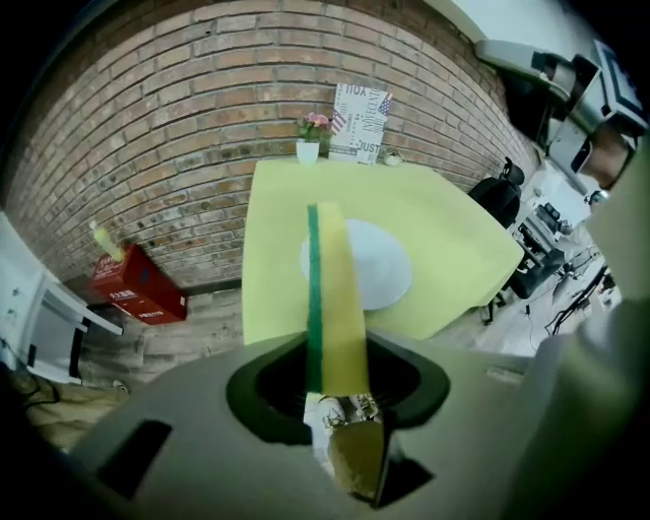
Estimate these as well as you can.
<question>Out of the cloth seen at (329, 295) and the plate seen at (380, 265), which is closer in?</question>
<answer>The cloth, it seems.</answer>
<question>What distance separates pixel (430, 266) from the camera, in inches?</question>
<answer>About 8.5 inches from the camera.</answer>
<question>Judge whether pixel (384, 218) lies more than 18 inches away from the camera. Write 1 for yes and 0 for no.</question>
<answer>0</answer>
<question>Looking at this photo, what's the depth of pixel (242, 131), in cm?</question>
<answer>35.5 centimeters.</answer>
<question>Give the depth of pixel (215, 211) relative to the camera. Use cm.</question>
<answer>Close to 52.1 centimeters.</answer>
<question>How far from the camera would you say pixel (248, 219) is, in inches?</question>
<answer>The depth is 9.7 inches.</answer>
